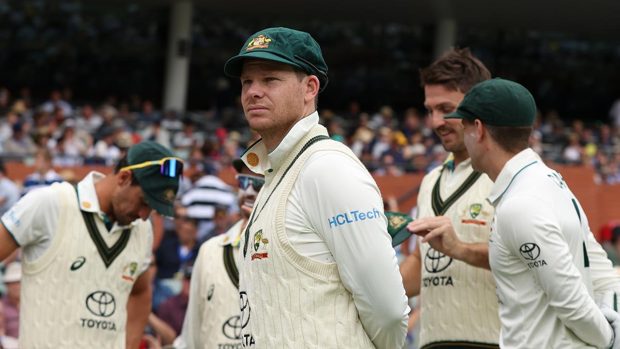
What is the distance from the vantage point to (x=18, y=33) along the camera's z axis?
79.8 ft

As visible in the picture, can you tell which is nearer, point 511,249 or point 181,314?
point 511,249

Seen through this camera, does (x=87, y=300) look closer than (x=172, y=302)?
Yes

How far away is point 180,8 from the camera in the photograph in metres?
23.1

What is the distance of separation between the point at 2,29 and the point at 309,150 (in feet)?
78.7

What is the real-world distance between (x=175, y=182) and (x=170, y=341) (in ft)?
10.3

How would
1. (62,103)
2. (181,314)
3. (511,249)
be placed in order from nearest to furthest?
1. (511,249)
2. (181,314)
3. (62,103)

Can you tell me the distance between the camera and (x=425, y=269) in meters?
4.36

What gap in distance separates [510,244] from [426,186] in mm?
1299

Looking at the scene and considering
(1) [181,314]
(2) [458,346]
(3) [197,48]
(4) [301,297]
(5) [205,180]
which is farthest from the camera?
(3) [197,48]

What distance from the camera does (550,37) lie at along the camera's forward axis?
92.9 feet

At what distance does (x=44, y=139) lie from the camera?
46.3ft

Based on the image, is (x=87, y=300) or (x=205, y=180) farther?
(x=205, y=180)

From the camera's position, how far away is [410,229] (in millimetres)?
3707

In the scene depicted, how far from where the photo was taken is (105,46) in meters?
25.4

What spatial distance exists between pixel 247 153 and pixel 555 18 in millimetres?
24055

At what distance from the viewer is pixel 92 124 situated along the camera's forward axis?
17.6 metres

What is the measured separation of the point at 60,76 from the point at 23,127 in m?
9.97

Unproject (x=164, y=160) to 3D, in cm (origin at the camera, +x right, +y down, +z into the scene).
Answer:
(-83, -8, 438)

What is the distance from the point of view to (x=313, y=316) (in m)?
2.60

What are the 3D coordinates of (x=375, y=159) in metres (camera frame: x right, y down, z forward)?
(1.39, -0.31, 16.28)

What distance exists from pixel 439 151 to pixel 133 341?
12044 millimetres

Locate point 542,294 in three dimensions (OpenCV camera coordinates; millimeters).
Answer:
(1002, 517, 3318)
